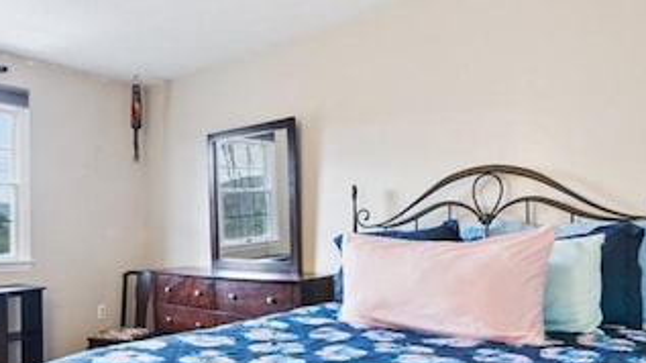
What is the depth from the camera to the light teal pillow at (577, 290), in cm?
196.8
